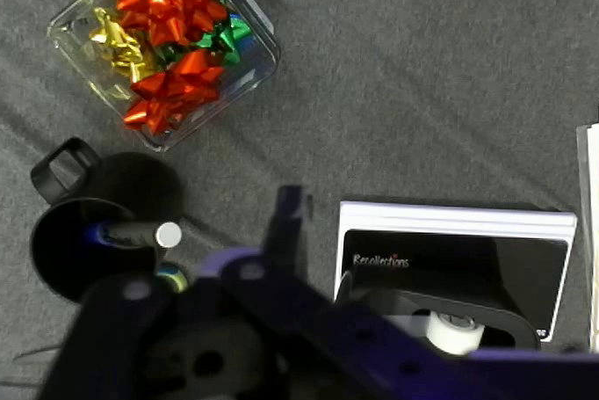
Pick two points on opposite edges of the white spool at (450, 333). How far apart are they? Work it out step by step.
Actual size ≈ 4.1 cm
Edges: (427, 330), (480, 339)
Size in pixels = √((480 - 427)² + (339 - 330)²) = 54 px
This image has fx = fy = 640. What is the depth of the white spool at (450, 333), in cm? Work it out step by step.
Distance = focal length × actual size / size in pixels = 640 × 4.1 / 54 = 48.6 cm
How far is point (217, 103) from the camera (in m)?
0.496
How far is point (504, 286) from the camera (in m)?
0.556
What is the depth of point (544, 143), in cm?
52.2
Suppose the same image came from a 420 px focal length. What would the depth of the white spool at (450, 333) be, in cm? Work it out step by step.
Distance = focal length × actual size / size in pixels = 420 × 4.1 / 54 = 31.9 cm
